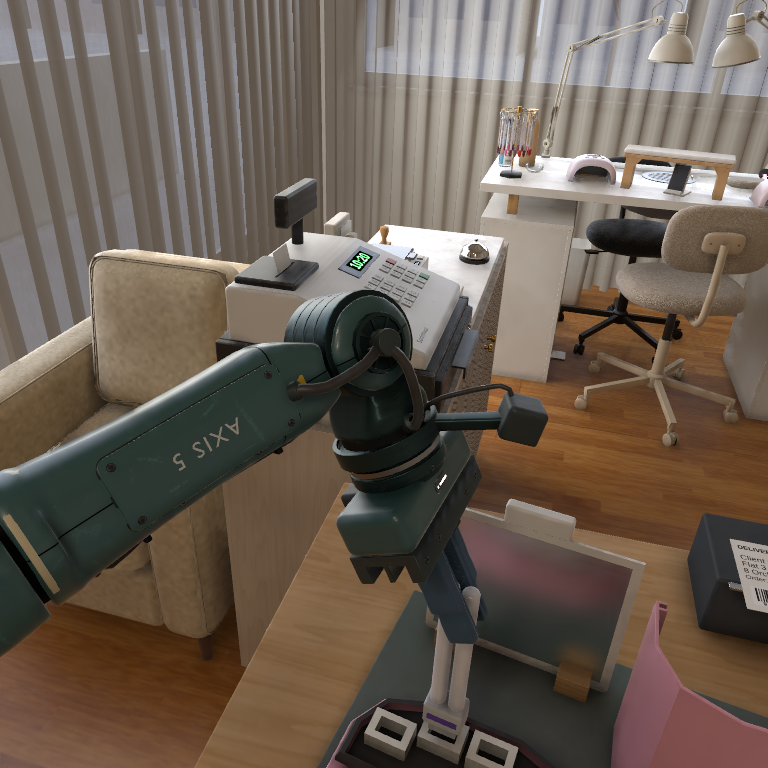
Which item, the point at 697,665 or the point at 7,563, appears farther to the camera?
the point at 697,665

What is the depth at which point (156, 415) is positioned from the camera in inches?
12.72

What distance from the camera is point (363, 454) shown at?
392 millimetres

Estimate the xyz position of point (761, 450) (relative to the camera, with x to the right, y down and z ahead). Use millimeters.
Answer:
(1434, 253, 2548)

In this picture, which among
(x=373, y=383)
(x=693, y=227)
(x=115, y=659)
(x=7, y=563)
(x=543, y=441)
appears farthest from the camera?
(x=543, y=441)

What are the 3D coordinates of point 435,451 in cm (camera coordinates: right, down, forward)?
(3.1, 4.1, 40.8)

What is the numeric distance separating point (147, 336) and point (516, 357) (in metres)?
1.690

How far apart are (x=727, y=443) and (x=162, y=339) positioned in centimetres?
210.5

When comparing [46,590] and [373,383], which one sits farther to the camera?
[373,383]

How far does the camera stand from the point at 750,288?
297.2 centimetres

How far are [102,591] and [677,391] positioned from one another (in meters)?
2.410

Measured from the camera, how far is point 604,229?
10.123 ft

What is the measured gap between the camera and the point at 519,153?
2.660 metres

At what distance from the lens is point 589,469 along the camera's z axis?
2.405m

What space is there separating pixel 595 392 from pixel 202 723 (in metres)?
1.900

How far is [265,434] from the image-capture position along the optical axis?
34.8 centimetres

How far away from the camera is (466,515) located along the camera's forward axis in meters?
0.611

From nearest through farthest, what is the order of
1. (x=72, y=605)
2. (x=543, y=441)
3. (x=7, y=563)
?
(x=7, y=563)
(x=72, y=605)
(x=543, y=441)

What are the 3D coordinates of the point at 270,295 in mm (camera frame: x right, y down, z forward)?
(-186, -145, 1101)

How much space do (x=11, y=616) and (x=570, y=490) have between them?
218.8 cm

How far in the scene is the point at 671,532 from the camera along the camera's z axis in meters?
2.128

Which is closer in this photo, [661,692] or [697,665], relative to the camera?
[661,692]

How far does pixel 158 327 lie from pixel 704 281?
197.9cm
